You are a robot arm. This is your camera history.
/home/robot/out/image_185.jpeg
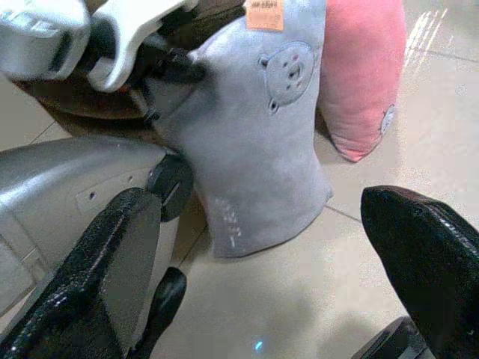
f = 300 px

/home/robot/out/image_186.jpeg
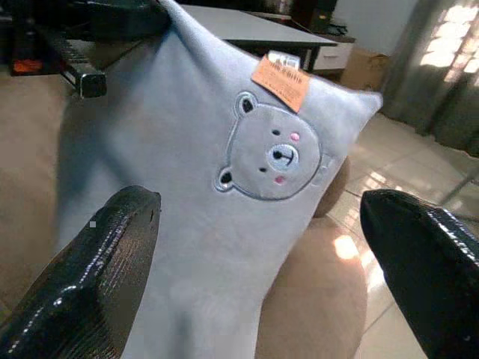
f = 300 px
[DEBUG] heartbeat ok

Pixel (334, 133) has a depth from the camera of 0.234 m.
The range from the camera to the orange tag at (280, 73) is 0.227 m.
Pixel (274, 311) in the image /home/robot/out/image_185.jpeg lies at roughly 0.552 m from the camera.
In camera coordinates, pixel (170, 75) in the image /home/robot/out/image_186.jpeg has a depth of 0.225 m.
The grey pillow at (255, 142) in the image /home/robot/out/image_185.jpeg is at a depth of 0.413 m.
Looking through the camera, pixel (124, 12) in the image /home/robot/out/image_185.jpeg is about 0.231 m away.
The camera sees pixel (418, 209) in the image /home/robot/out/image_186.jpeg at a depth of 0.078 m.
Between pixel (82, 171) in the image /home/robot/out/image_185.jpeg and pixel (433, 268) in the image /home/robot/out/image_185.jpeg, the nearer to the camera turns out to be pixel (433, 268) in the image /home/robot/out/image_185.jpeg.
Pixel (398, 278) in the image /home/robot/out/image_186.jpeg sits 0.085 m from the camera.
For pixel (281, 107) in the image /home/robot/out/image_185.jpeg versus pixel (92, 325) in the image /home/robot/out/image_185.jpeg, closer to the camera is pixel (92, 325) in the image /home/robot/out/image_185.jpeg.
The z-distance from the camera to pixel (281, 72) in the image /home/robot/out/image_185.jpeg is 0.369 m.
